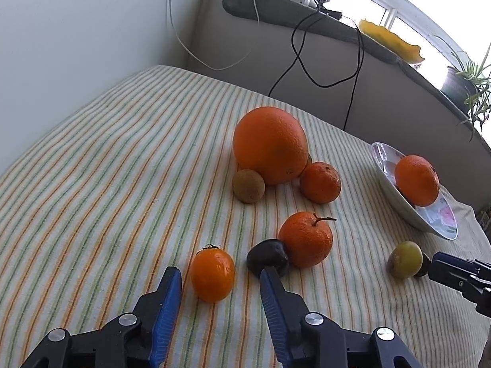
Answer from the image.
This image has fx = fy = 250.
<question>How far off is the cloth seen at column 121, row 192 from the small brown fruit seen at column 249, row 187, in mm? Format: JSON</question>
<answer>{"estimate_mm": 93}</answer>
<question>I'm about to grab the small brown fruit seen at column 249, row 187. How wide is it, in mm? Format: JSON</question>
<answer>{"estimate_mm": 25}</answer>
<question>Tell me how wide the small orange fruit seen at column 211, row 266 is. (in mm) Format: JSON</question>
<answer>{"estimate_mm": 24}</answer>
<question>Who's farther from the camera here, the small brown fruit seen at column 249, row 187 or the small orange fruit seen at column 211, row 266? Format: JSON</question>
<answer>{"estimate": "small brown fruit"}</answer>
